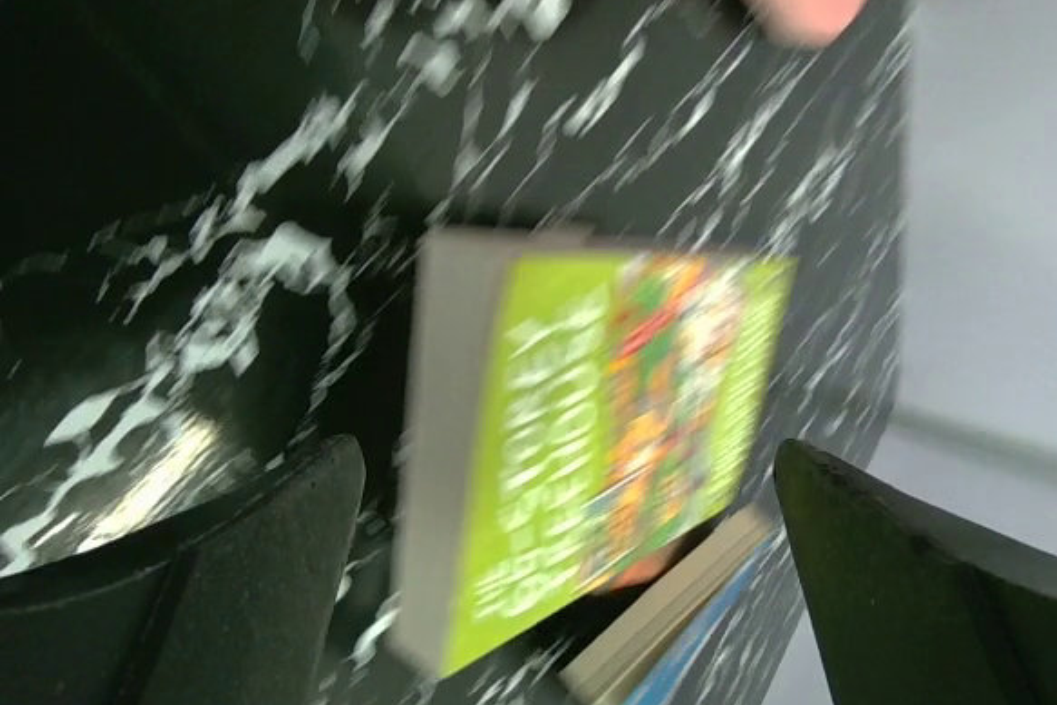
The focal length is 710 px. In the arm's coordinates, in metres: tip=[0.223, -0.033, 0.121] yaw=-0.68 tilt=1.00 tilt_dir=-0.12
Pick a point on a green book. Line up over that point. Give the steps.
Green book: at (586, 394)
Where the gripper would land: (283, 324)
Gap right in the picture ≈ 0.060 m
Gap up in the picture ≈ -0.025 m
Picture right, in the arm's axes = (cos(yaw), sin(yaw)) = (cos(-0.68), sin(-0.68)) = (0.778, -0.629)
Picture up, in the arm's axes = (-sin(yaw), cos(yaw)) = (0.629, 0.778)
Move = gap right × picture right + gap up × picture up = 0.060 × (0.778, -0.629) + (-0.025) × (0.629, 0.778) = (0.031, -0.057) m
Target = tip + move = (0.223, -0.033) + (0.031, -0.057) = (0.254, -0.090) m
Distance to move = √(0.031² + (-0.057)²) = 0.065 m
Lined up to begin with (within 0.02 m)? 0.065 ≥ 0.02, so no
